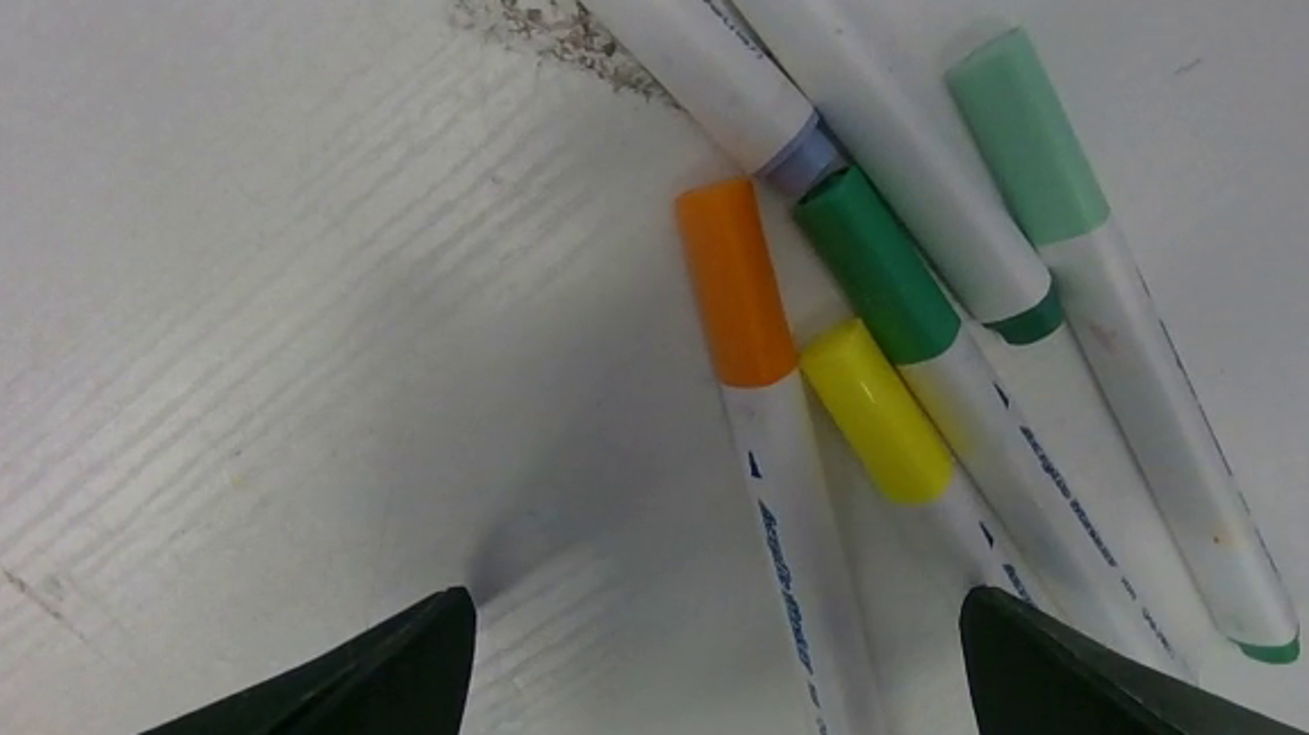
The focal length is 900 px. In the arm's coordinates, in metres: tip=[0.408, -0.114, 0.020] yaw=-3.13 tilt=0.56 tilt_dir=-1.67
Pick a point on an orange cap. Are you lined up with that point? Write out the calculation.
Orange cap: at (743, 317)
Going straight down, the gripper lands at: (713, 552)
Gap right in the image ~ 0.003 m
Gap up in the image ~ 0.043 m
Image right, in the arm's axes = (cos(yaw), sin(yaw)) = (cos(-3.13), sin(-3.13)) = (-1.000, -0.012)
Image up, in the arm's axes = (-sin(yaw), cos(yaw)) = (0.012, -1.000)
Move = gap right * image right + gap up * image up = 0.003 * (-1.000, -0.012) + 0.043 * (0.012, -1.000) = (-0.002, -0.043) m
Goal = tip + move = (0.408, -0.114) + (-0.002, -0.043) = (0.406, -0.157) m
Distance to move = sqrt((-0.002)**2 + (-0.043)**2) = 0.043 m
Lined up (within 0.02 m)? 0.043 >= 0.02, so no
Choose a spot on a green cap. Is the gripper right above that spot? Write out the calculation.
Green cap: at (1002, 85)
Going straight down, the gripper lands at: (713, 552)
Gap right in the image ~ 0.042 m
Gap up in the image ~ 0.076 m
Image right, in the arm's axes = (cos(yaw), sin(yaw)) = (cos(-3.13), sin(-3.13)) = (-1.000, -0.012)
Image up, in the arm's axes = (-sin(yaw), cos(yaw)) = (0.012, -1.000)
Move = gap right * image right + gap up * image up = 0.042 * (-1.000, -0.012) + 0.076 * (0.012, -1.000) = (-0.041, -0.077) m
Goal = tip + move = (0.408, -0.114) + (-0.041, -0.077) = (0.367, -0.191) m
Distance to move = sqrt((-0.041)**2 + (-0.077)**2) = 0.087 m
Lined up (within 0.02 m)? 0.087 >= 0.02, so no
